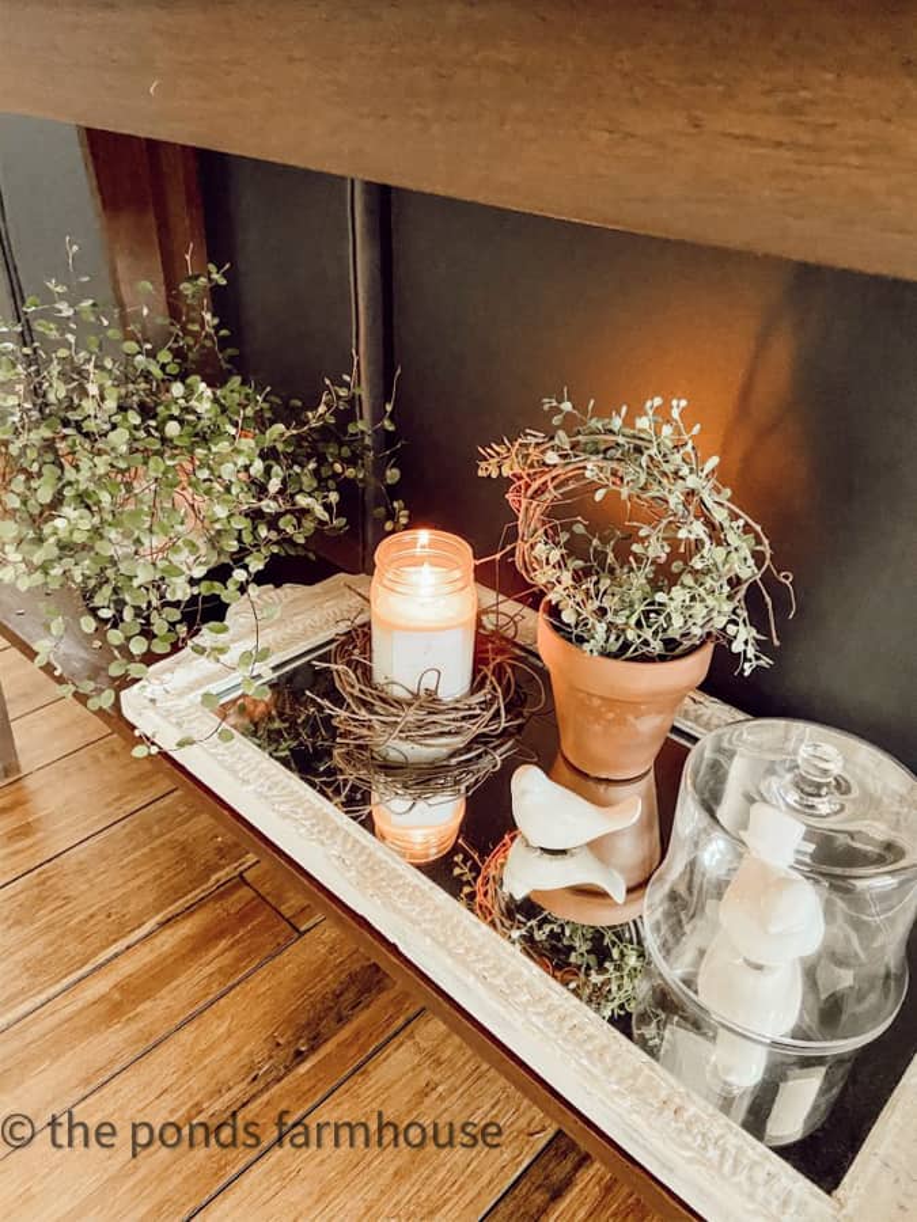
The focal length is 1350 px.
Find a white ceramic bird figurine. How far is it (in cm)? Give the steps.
Position in the image: (563, 813)
Edge pixels: (512, 800), (629, 826)
Span in pixels = sqrt((629 - 512)^2 + (826 - 800)^2) = 120 px
Physical span: about 7.8 cm
Distance from the camera = focal length * physical span / span in pixels = 1350 * 7.8 / 120 = 87.8 cm
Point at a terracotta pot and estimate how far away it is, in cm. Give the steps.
Position in the image: (614, 702)
Edge pixels: (552, 683), (673, 720)
Span in pixels = sqrt((673 - 552)^2 + (720 - 683)^2) = 127 px
Physical span: about 8.4 cm
Distance from the camera = focal length * physical span / span in pixels = 1350 * 8.4 / 127 = 89.3 cm
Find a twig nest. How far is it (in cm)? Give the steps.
Position in the image: (427, 720)
Edge pixels: (334, 733), (541, 704)
Span in pixels = sqrt((541 - 334)^2 + (733 - 704)^2) = 209 px
Physical span: about 15.0 cm
Distance from the camera = focal length * physical span / span in pixels = 1350 * 15.0 / 209 = 96.9 cm
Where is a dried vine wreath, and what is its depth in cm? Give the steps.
Position in the image: (644, 550)
Edge pixels: (525, 433), (769, 661)
Span in pixels = sqrt((769 - 525)^2 + (661 - 433)^2) = 334 px
Physical span: about 21.6 cm
Distance from the camera = focal length * physical span / span in pixels = 1350 * 21.6 / 334 = 87.3 cm
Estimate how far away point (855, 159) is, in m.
0.535
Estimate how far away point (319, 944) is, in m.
1.127
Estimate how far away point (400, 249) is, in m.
1.062
